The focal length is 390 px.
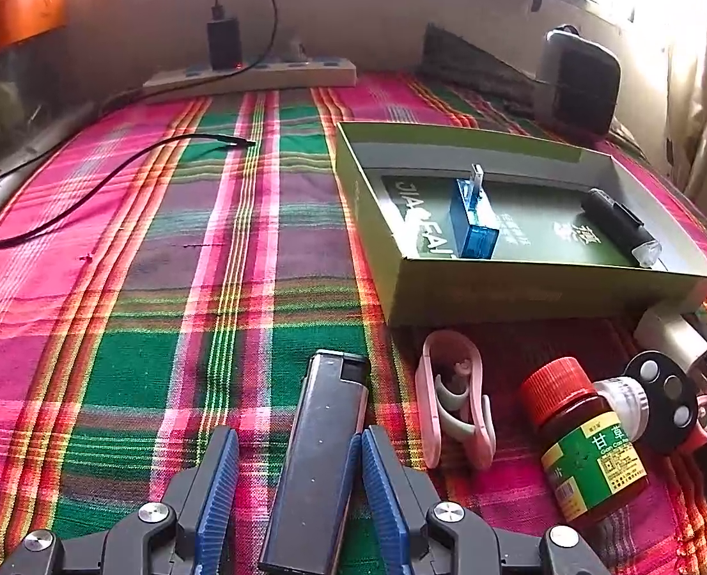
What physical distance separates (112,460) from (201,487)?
0.183 ft

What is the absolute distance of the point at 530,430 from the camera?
134mm

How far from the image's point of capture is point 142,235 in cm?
19.9

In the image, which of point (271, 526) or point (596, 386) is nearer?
point (271, 526)

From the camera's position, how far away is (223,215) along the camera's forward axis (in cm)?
21.4

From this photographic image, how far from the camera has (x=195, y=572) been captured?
0.056m

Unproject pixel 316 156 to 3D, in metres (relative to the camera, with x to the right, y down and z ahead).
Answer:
(-0.025, -0.096, 0.275)

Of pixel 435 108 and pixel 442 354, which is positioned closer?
pixel 442 354

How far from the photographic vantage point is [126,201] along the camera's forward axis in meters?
0.226

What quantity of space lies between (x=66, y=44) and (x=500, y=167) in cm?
59.5

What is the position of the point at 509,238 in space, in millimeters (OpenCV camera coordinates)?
(92, -30, 220)

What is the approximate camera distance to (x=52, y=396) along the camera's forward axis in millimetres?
121

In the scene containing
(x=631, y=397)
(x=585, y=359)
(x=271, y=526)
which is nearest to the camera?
(x=271, y=526)

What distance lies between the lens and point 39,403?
11.8 centimetres

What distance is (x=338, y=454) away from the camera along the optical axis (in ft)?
0.371

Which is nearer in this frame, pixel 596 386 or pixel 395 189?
pixel 596 386

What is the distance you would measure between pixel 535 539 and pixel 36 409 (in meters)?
0.177

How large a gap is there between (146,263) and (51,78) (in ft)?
1.554

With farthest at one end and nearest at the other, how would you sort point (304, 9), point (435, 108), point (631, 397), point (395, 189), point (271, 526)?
point (304, 9)
point (435, 108)
point (395, 189)
point (631, 397)
point (271, 526)

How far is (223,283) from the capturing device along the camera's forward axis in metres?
0.175

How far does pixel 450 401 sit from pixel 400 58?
0.553 metres

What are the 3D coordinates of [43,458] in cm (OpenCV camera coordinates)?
(-11.3, 6.1, 10.1)

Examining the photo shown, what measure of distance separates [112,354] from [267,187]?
142 millimetres
